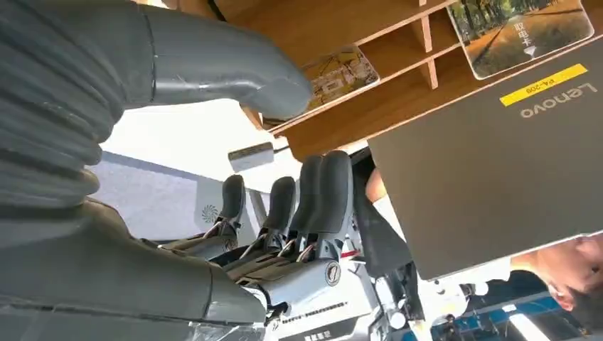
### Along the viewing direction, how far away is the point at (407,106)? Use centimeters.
Approximately 19.5cm.

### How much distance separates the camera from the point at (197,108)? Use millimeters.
I'd say 363mm.

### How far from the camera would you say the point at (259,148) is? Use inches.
21.3in from the camera.

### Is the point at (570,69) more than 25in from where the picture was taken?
No

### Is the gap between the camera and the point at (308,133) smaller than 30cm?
Yes

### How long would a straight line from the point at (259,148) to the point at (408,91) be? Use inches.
Best guess: 14.6in.

